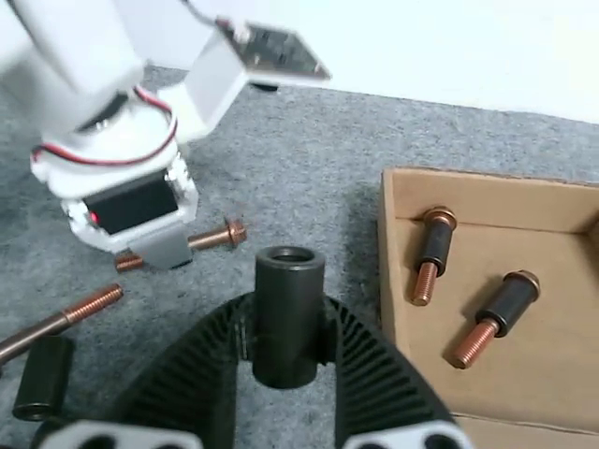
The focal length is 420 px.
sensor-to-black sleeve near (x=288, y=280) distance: 108 mm.
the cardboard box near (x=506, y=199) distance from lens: 272 mm.
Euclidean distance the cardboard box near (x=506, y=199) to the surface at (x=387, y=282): 116 mm.
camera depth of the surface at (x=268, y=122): 372 mm.
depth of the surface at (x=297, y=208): 293 mm.
